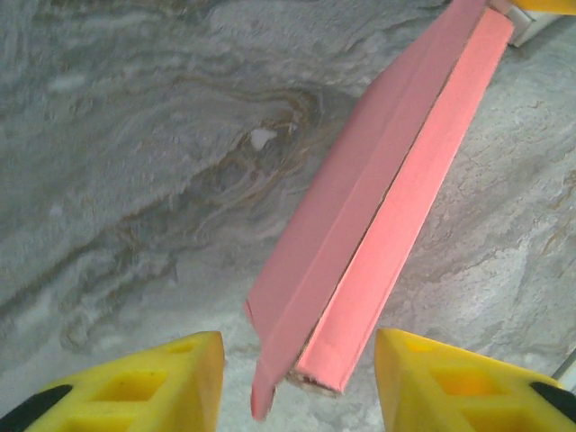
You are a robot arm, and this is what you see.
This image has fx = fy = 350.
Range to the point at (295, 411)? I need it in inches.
10.3

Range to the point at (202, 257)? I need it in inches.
11.1

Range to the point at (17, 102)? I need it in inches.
12.0

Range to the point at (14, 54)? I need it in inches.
12.3

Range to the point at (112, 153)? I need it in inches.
11.7

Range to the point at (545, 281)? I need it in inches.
10.9

